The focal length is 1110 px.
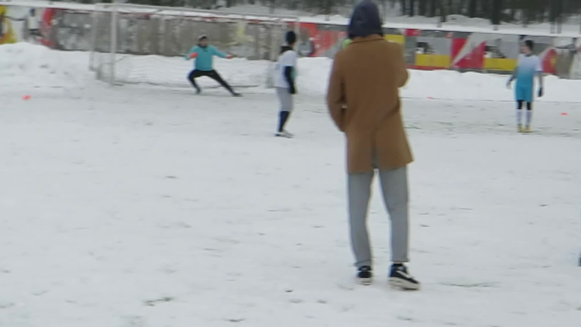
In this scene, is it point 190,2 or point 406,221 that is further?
point 190,2

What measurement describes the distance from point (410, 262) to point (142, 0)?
3317 cm

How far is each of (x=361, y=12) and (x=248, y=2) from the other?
30.8m

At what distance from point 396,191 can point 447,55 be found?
24891 mm

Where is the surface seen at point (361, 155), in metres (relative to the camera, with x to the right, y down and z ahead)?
(0.45, -0.05, 7.04)

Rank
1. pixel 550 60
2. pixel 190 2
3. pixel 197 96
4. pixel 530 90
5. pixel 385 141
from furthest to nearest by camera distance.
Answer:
pixel 190 2
pixel 550 60
pixel 197 96
pixel 530 90
pixel 385 141

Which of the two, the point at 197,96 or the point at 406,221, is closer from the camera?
the point at 406,221

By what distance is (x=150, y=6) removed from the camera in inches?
1268

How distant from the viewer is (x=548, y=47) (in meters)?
31.1

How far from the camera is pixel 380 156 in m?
7.01

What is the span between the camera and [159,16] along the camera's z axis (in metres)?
29.5

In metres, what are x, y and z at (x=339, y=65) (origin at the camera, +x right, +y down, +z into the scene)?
(0.32, -0.63, 7.10)

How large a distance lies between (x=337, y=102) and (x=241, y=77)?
838 inches

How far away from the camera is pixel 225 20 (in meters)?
29.4

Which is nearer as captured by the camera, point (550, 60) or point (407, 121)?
point (407, 121)

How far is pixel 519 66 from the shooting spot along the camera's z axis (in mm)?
19353

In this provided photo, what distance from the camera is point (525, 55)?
19260 millimetres

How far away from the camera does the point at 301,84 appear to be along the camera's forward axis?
27.6 meters

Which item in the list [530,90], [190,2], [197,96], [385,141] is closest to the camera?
[385,141]

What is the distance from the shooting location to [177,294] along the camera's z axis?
22.3 ft

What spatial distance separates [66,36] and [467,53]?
11982 mm

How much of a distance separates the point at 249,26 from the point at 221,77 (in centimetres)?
399

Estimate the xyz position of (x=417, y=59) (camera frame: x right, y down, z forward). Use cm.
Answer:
(364, -298, 3156)
